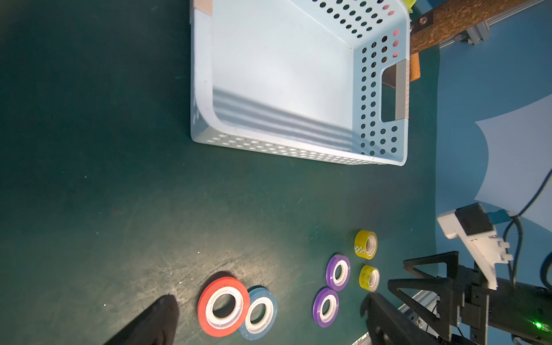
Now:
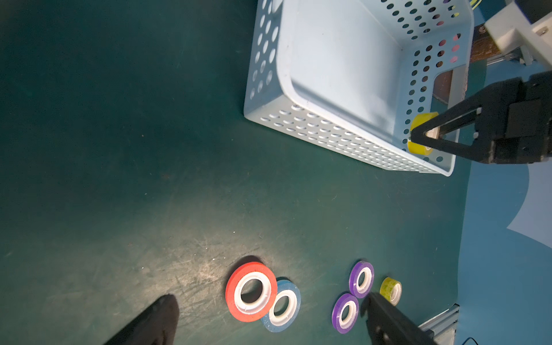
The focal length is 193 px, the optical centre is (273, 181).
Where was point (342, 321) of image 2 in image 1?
[324, 315]
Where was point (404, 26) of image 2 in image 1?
[348, 26]
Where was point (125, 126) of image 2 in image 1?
[64, 171]
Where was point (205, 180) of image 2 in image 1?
[160, 209]
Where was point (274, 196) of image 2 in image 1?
[237, 210]
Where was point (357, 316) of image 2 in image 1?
[339, 309]
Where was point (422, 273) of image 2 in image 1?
[400, 254]
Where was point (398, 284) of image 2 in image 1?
[375, 270]
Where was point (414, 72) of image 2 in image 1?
[364, 69]
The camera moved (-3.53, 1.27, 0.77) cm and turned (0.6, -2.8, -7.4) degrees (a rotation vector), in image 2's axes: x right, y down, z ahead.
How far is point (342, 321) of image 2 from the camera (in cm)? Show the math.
Match in image 1: (324, 315)
Lens distortion: small, but non-square pixels can throw off triangulation
Estimated depth ≈ 29.4 cm
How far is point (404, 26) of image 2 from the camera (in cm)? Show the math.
Match in image 1: (348, 26)
Lens distortion: small, but non-square pixels can throw off triangulation
Estimated depth ≈ 27.7 cm
